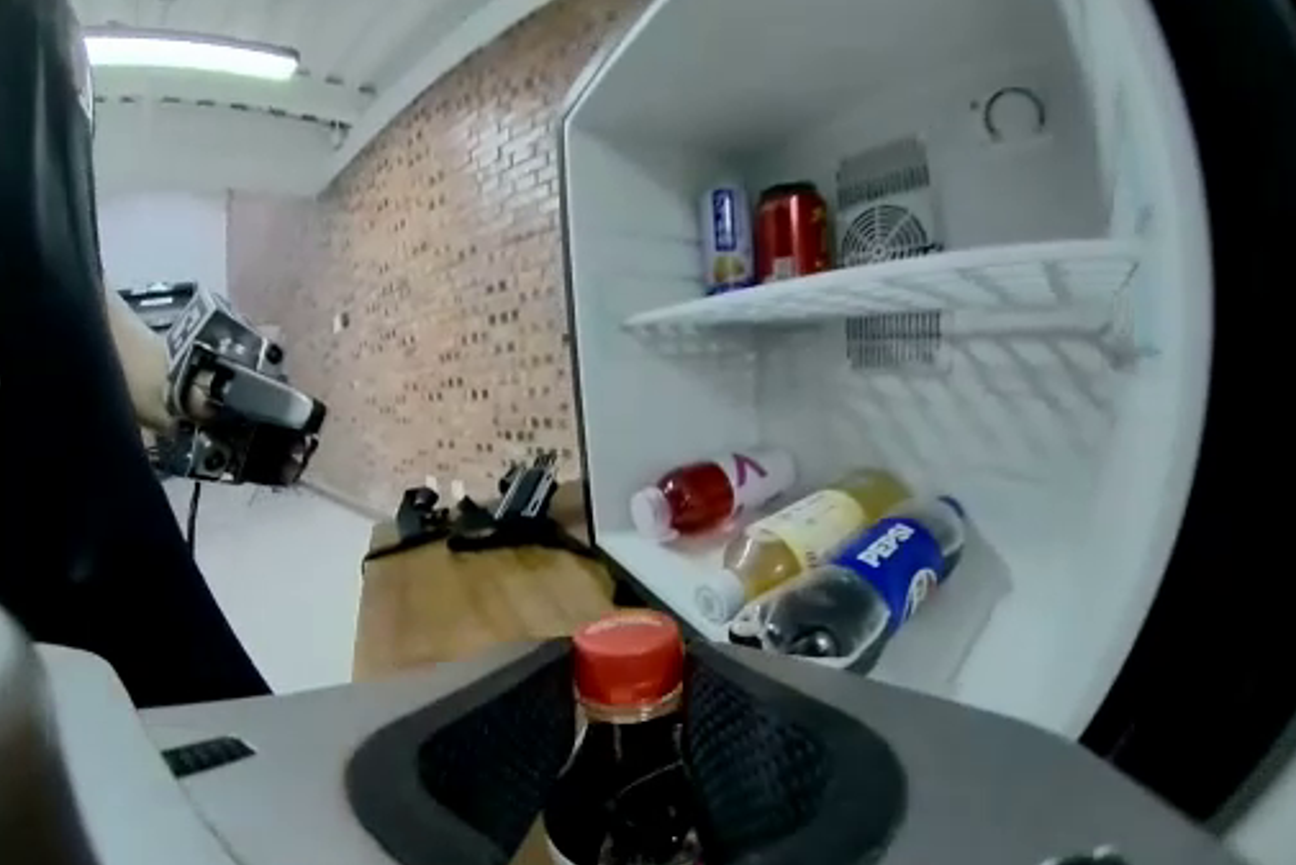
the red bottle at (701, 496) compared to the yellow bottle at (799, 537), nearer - the yellow bottle
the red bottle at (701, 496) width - 6.1 cm
